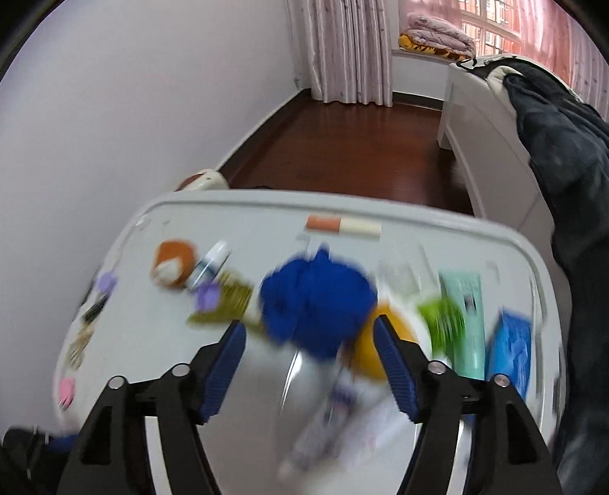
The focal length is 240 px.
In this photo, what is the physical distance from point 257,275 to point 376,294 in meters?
0.137

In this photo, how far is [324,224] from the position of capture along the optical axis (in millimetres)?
275

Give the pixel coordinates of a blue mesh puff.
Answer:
[315, 300]

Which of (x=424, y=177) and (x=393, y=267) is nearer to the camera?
(x=393, y=267)

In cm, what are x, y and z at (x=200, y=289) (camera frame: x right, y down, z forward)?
(-11.0, 4.3, 23.4)

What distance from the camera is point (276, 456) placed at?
142mm

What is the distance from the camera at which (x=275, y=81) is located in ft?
4.012

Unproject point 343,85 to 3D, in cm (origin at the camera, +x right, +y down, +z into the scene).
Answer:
(26.5, -114.9, 140.4)

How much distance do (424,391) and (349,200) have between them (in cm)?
25.6

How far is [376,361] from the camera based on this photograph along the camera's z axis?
0.489ft

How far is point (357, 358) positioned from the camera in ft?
0.535

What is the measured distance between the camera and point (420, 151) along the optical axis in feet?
3.512

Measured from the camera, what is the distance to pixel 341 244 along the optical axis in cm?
26.4

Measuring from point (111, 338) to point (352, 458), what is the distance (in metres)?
0.312

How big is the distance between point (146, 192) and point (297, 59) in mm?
1478

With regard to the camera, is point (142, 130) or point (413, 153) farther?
point (413, 153)

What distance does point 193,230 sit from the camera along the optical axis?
0.318 m

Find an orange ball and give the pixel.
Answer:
(370, 355)

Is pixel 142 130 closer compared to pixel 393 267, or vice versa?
pixel 393 267

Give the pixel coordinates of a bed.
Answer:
(483,121)
